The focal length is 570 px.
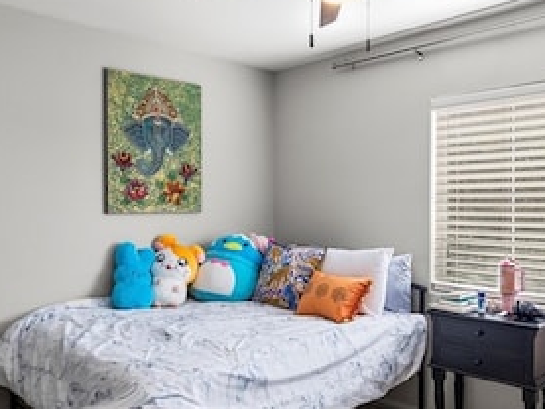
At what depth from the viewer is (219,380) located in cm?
233

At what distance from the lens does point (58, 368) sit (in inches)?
104

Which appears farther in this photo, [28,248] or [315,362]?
[28,248]

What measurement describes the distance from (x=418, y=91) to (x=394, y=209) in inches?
30.6

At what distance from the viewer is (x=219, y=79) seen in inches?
167

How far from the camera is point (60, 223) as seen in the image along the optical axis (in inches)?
134

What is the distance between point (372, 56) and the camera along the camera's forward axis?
383cm

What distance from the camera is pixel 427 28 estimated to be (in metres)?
3.48

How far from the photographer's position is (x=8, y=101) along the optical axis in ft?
10.5

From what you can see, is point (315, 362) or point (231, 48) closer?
point (315, 362)

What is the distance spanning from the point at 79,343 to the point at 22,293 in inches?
30.7

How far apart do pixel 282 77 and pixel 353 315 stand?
7.09 ft

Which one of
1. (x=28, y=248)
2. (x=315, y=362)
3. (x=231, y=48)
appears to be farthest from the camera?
(x=231, y=48)

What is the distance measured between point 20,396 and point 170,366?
1.07 m

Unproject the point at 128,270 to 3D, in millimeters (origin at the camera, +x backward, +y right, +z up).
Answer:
(-3509, -871, -402)

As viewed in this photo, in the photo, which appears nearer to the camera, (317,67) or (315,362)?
(315,362)

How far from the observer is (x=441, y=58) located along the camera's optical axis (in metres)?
3.48

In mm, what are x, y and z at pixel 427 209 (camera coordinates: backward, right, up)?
(-3573, 988, -30)

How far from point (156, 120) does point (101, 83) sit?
0.43m

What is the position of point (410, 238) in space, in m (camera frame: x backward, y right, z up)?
(-3.66, 0.90, -0.22)

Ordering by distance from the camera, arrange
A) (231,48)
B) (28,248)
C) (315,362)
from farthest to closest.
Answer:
(231,48), (28,248), (315,362)

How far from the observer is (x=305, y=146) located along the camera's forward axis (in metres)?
4.34

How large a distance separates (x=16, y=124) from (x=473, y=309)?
273 centimetres
